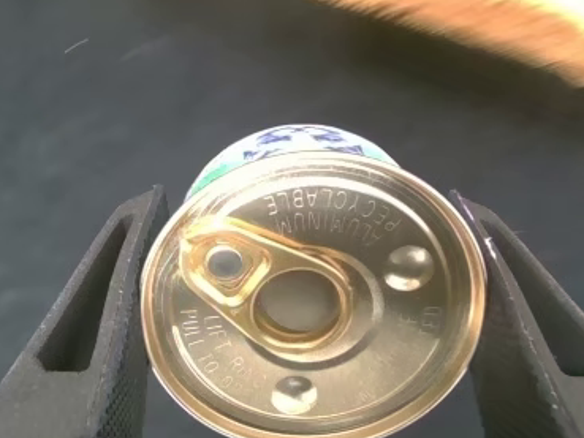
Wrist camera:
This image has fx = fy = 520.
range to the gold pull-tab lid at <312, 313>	98 mm.
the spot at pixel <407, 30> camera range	200 mm.
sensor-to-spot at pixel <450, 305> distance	98 mm.
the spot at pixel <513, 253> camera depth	102 mm.
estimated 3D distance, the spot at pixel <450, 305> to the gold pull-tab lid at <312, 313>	26 mm.
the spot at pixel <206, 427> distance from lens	225 mm.
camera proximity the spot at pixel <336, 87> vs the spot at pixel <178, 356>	The spot at pixel <178, 356>.
